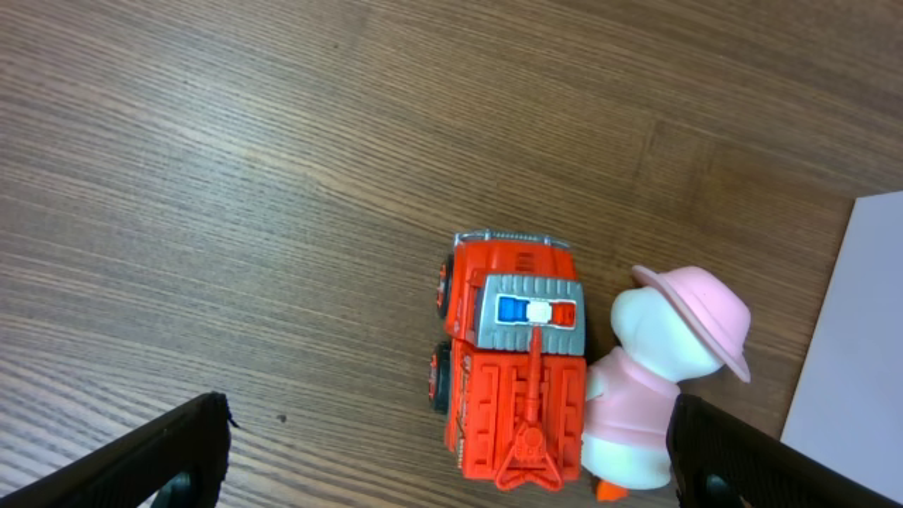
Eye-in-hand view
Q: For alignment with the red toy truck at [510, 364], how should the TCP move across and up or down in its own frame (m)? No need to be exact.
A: right: 0.02m, down: 0.04m
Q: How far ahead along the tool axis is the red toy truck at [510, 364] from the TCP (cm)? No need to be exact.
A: 6cm
